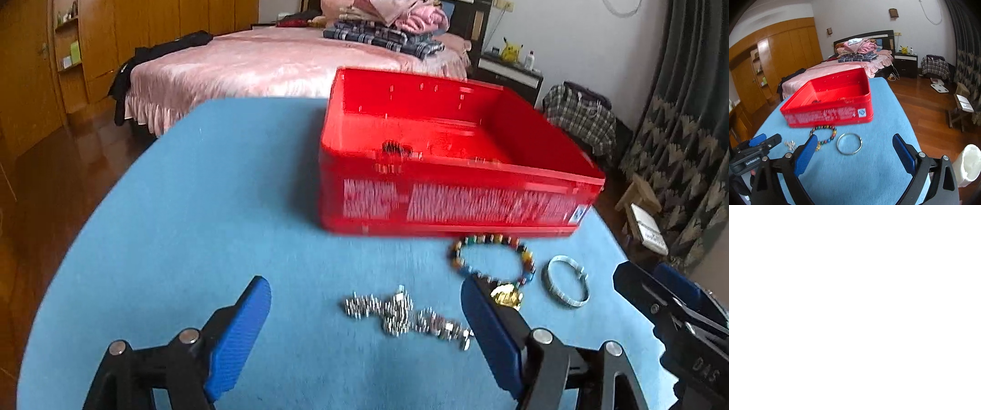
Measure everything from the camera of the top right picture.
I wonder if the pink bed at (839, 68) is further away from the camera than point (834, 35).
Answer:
no
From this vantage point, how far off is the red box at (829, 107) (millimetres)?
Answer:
187 mm
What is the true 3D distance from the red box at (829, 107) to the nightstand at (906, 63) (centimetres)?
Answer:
188.3 cm
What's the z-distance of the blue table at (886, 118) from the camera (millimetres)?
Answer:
209 mm
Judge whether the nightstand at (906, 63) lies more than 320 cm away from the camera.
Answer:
no
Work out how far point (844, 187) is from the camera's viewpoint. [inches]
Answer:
4.1 in
